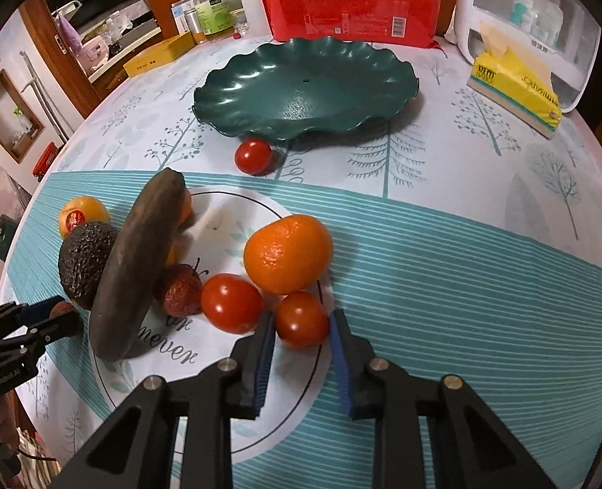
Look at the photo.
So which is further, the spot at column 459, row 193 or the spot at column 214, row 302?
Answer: The spot at column 459, row 193
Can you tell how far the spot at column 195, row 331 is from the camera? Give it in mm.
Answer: Approximately 140 mm
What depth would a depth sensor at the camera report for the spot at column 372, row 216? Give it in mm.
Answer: Approximately 159 mm
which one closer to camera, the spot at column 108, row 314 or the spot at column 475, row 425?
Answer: The spot at column 475, row 425
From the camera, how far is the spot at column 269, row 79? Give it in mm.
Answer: Approximately 251 mm
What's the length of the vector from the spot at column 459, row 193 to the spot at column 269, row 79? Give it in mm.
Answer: Approximately 242 mm
